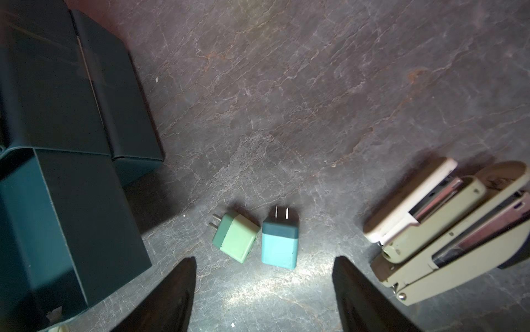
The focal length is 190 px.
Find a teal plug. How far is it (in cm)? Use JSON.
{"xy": [278, 233], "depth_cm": 20.6}
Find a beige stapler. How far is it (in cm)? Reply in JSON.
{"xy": [416, 278], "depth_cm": 17.3}
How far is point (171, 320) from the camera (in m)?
0.076
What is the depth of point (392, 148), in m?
0.206
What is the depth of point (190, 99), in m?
0.276
